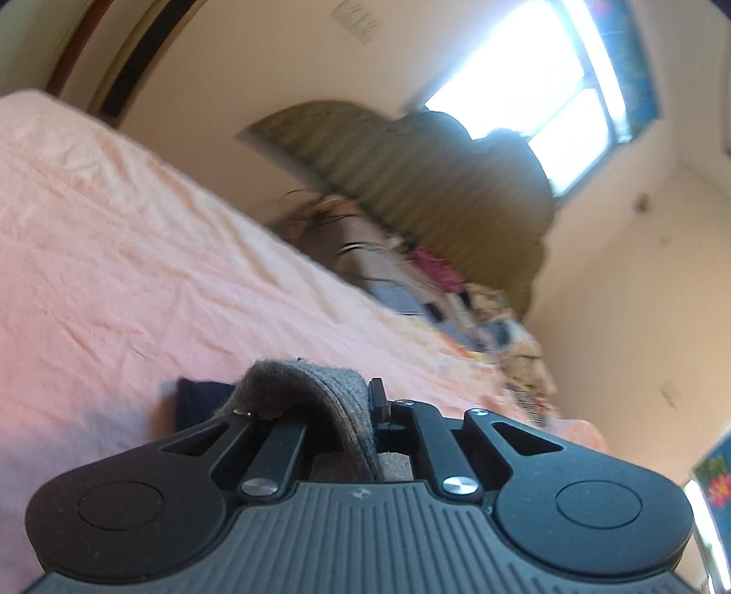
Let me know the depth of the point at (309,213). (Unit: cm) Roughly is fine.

I'd estimate 112 centimetres.

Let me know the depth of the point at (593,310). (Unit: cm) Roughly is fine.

I'd estimate 196 centimetres.

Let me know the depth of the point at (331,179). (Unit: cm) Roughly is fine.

I'd estimate 117 centimetres.

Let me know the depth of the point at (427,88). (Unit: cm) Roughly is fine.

I'd estimate 107 centimetres.

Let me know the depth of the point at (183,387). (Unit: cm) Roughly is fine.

I'd estimate 20 centimetres.

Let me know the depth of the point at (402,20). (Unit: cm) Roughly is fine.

I'd estimate 86 centimetres.

